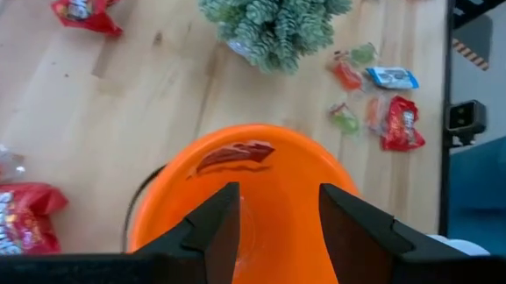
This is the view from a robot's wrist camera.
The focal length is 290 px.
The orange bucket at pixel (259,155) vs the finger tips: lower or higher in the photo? In the photo, the orange bucket at pixel (259,155) appears higher than the finger tips.
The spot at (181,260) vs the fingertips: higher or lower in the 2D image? In the 2D image, the spot at (181,260) appears lower than the fingertips.
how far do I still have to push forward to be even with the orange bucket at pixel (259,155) Looking down the gripper's axis, the fingertips are behind the orange bucket at pixel (259,155) by 120 millimetres.
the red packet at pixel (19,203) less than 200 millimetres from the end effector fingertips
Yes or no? No.
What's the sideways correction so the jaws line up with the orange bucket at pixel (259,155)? The off-center distance of the orange bucket at pixel (259,155) from the gripper centerline is 7 millimetres to the left.
